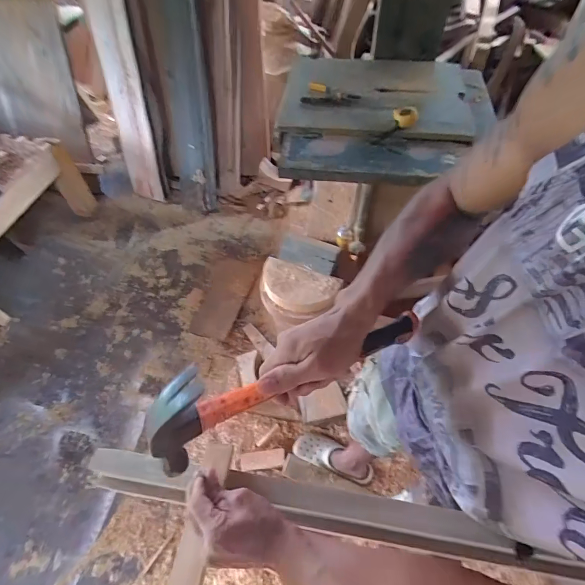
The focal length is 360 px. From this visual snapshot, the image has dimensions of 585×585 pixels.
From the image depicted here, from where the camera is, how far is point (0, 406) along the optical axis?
1529 mm

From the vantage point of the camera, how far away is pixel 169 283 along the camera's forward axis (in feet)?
6.214

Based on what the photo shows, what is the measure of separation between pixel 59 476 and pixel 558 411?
1.640 metres

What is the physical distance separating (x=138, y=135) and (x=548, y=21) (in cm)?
224.8

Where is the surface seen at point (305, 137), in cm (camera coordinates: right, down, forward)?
(3.8, -45.7, 104.9)

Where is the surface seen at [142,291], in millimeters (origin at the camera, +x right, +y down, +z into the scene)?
(-784, -9, 1878)

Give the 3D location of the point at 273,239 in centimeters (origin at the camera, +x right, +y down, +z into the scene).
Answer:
(-10.9, -31.4, 210.4)

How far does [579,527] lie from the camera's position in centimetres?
26.2

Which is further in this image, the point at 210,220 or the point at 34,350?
the point at 210,220

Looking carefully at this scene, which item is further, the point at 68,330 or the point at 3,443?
the point at 68,330

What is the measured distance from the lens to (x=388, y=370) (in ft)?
2.144

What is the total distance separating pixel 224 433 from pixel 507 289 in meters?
1.302

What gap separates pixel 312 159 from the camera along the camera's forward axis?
106.1 cm

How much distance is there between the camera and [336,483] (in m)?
1.218

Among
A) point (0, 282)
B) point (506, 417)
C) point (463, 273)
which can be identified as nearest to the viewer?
point (506, 417)

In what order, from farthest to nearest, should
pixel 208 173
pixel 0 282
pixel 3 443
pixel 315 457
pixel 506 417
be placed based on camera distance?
pixel 208 173 > pixel 0 282 > pixel 3 443 > pixel 315 457 > pixel 506 417

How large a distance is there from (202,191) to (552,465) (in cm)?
221.3

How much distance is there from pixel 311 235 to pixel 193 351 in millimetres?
758

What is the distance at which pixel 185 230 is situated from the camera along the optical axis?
2.191 m

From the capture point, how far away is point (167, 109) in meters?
2.010

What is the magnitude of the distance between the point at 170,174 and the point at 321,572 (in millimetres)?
2443

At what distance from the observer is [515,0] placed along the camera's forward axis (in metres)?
1.780

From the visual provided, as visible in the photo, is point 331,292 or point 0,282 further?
point 0,282
